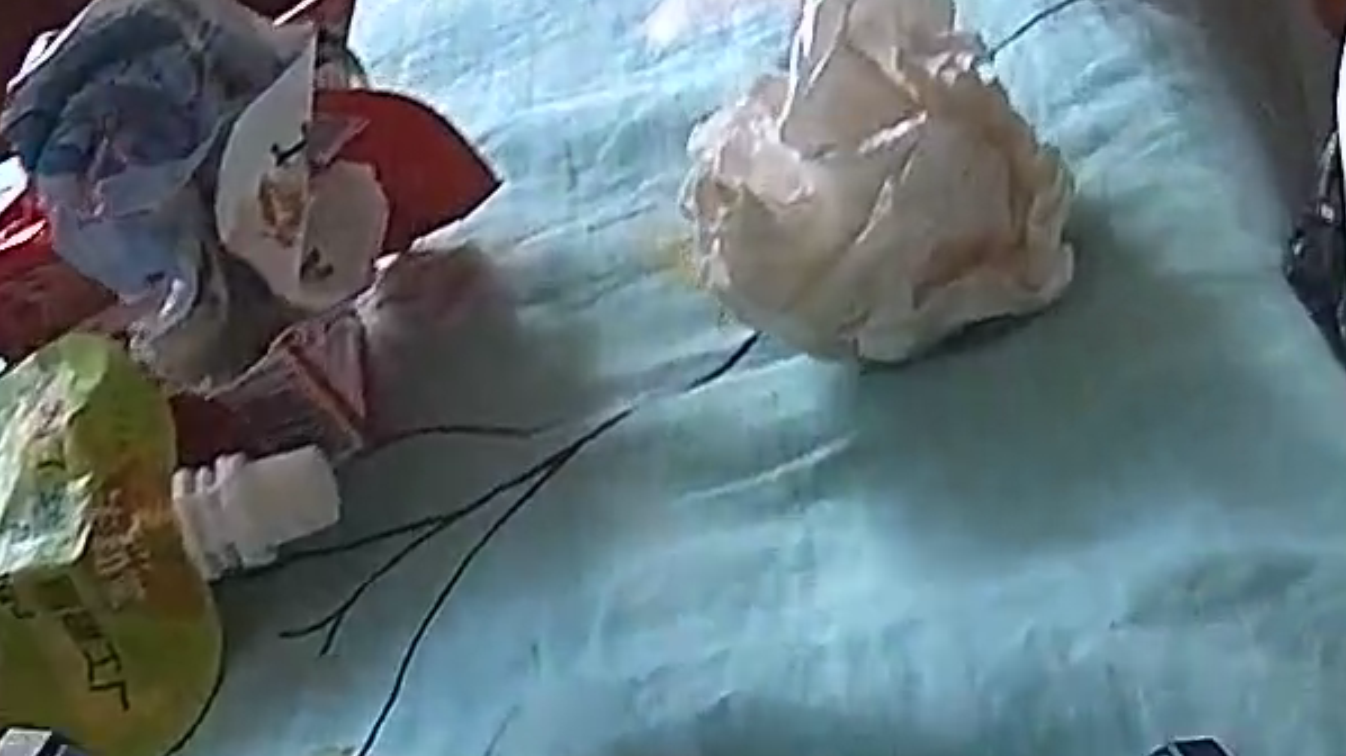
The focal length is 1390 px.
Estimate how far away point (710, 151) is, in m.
0.212
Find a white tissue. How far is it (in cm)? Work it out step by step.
Location: (881, 205)
Endpoints: (706, 286), (1003, 91)
Apparent size = √((1003 - 706)² + (286 - 91)²) = 355 px
Physical size ≈ 5.2 cm
Depth = focal length × physical size / apparent size = 1390 × 5.2 / 355 = 20.4 cm
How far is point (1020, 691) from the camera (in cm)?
16.1
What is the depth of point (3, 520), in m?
0.240
